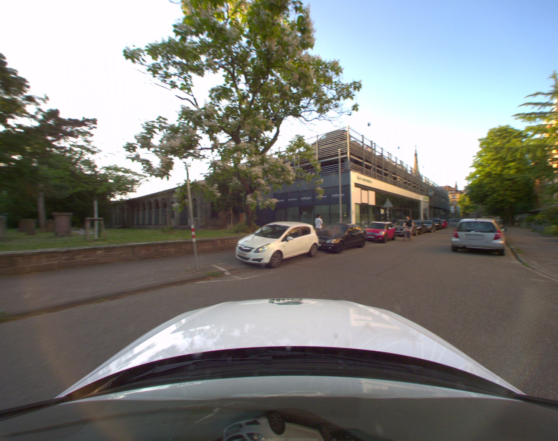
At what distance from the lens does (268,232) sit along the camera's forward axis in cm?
847

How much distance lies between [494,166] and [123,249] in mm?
49379

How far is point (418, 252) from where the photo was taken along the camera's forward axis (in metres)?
9.65

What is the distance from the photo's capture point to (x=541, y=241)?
13121 mm

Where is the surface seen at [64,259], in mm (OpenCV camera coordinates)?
(-6670, 1201, 6386)

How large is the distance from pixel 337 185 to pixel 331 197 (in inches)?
45.5

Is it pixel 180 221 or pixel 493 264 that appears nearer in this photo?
pixel 493 264

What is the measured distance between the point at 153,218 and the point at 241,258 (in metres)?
33.3

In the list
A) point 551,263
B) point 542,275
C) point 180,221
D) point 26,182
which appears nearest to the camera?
point 542,275

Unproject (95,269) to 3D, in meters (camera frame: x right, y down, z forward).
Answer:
(-5.69, 1.50, 6.36)

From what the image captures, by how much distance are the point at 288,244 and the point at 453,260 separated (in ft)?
20.5

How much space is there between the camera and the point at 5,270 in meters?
5.59

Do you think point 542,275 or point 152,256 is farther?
point 152,256

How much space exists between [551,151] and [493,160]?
1976 centimetres

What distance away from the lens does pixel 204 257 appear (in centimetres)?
836

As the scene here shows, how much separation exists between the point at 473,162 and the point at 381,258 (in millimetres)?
42058

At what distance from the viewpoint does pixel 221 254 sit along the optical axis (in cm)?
893

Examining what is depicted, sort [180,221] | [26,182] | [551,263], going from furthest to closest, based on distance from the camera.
[180,221] → [26,182] → [551,263]

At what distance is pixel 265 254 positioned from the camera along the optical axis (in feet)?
23.3

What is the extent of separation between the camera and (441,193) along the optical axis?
5417cm

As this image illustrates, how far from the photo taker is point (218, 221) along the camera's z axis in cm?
2633

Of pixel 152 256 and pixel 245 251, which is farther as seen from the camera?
pixel 152 256

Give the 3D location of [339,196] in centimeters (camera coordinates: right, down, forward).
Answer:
(516, -205, 1915)
